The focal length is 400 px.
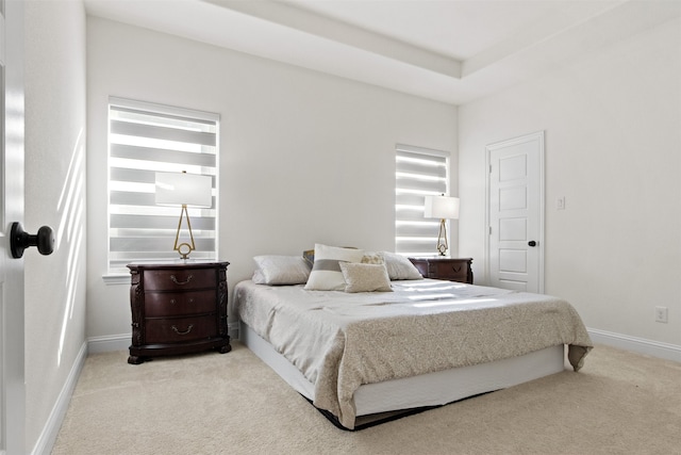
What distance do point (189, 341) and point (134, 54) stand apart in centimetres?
245

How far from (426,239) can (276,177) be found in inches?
84.8

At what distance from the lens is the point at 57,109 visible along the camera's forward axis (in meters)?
2.09

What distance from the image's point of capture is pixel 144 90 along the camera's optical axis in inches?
136

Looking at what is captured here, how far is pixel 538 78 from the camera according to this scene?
4293 millimetres

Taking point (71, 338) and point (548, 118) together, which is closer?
point (71, 338)

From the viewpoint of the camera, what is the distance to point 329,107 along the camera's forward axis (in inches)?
171

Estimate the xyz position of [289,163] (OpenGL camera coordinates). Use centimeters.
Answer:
(-52, 65, -410)

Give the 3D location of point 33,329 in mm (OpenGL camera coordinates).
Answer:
(-1170, -389, -1527)

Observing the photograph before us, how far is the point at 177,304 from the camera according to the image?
3139mm

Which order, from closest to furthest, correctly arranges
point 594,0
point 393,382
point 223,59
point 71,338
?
point 393,382
point 71,338
point 594,0
point 223,59

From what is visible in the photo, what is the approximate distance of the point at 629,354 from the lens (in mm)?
3352

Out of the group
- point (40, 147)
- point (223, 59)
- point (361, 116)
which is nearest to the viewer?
point (40, 147)

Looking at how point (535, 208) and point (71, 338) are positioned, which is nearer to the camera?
point (71, 338)

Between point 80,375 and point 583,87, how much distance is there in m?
4.89

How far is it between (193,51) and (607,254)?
4224 mm

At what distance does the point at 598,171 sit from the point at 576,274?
1.01m

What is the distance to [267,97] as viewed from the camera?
158 inches

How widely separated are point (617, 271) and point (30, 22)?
438 centimetres

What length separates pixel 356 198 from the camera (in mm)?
4500

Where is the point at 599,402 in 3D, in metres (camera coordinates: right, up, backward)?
(1.49, -1.01, -2.31)

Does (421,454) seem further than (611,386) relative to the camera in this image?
No

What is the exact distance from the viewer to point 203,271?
3.25m
